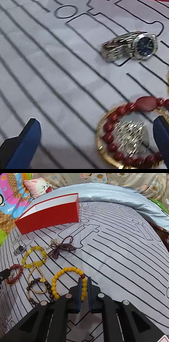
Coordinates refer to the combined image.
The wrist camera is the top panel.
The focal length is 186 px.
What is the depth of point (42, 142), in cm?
12.8
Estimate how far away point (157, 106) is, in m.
0.142
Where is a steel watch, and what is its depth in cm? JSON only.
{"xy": [130, 50], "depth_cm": 16.5}
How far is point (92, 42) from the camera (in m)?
0.180
